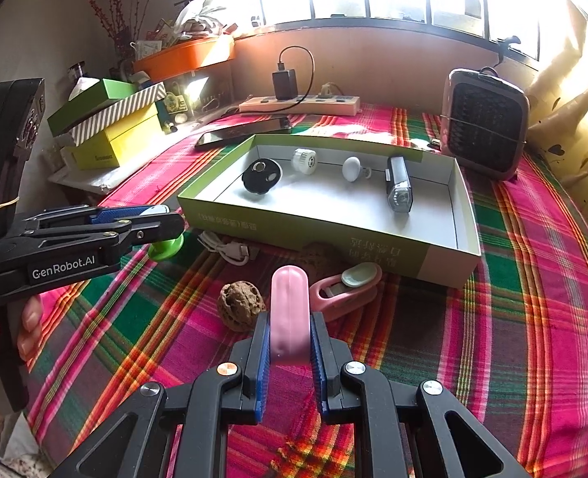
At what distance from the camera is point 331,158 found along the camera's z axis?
0.936ft

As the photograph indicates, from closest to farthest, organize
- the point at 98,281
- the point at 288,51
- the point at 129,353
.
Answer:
the point at 129,353 < the point at 98,281 < the point at 288,51

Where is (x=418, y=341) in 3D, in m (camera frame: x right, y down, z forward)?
(0.078, 0.062, 0.134)

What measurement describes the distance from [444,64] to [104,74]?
43.62 inches

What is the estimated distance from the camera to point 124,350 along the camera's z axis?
14.5 centimetres

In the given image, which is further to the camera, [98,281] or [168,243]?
[98,281]

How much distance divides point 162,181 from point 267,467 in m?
0.359

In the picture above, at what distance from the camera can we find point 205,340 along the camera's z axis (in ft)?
0.492

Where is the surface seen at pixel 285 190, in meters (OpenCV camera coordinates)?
(-0.009, -0.050, 0.260)

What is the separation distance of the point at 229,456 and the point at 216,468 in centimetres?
8.4

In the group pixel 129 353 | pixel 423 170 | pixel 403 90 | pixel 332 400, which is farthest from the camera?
pixel 403 90

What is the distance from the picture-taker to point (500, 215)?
0.208 meters

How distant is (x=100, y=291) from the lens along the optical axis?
19.0 cm

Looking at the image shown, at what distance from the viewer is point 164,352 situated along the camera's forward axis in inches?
5.69

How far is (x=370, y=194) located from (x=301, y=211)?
7.1 cm

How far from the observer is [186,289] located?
183mm

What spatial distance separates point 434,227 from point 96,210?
0.912 ft

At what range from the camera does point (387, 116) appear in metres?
0.437

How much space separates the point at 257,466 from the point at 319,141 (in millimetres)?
300

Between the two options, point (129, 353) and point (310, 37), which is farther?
point (310, 37)

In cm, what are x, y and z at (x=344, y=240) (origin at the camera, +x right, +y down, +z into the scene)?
(3.3, 0.1, 16.4)

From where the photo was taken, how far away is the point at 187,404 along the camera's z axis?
0.061 m

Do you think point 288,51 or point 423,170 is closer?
point 423,170
